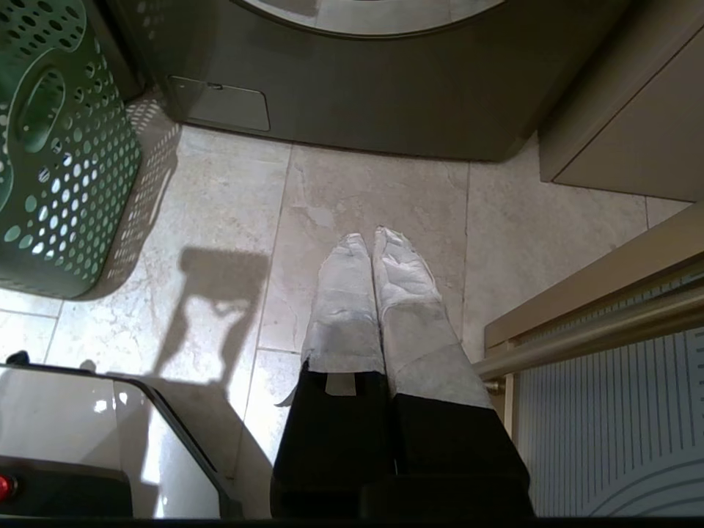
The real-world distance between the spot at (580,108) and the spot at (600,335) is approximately 536 mm.
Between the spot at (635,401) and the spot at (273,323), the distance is 516 mm.
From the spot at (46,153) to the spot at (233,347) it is 383 mm.
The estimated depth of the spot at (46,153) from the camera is 528 mm.
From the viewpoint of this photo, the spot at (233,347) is 752 mm away.
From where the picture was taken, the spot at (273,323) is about 770 mm away.
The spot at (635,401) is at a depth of 417 mm.
